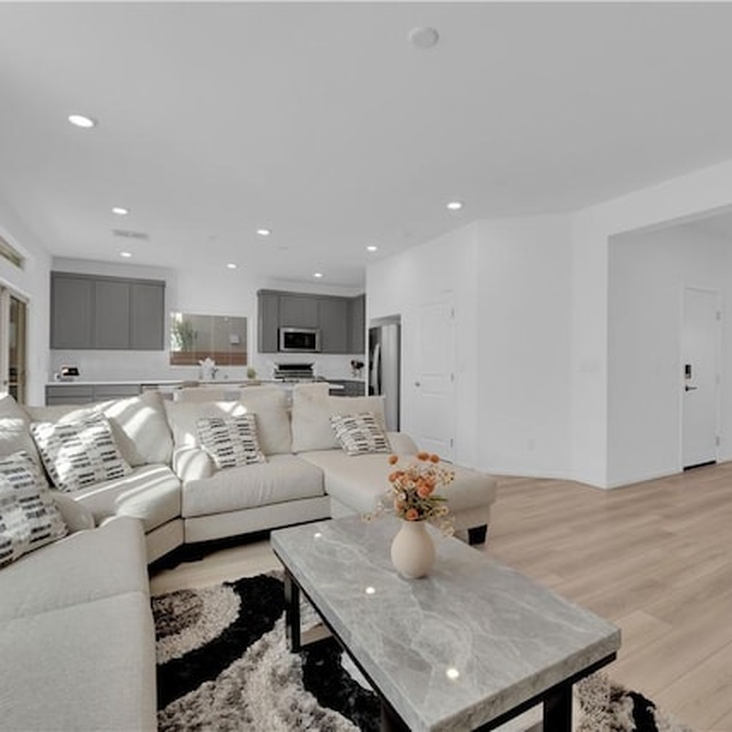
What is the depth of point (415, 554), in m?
1.532
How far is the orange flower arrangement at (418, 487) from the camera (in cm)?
152.5
